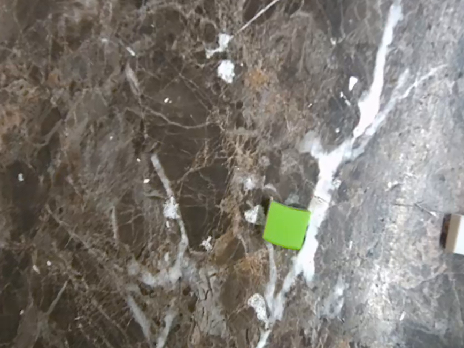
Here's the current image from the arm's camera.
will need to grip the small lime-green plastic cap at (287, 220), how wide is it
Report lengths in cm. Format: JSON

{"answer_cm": 1.8}

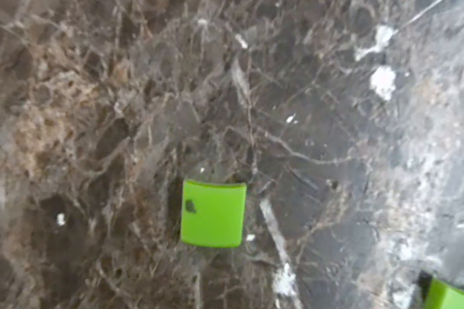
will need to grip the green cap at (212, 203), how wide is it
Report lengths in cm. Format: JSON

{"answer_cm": 1.8}

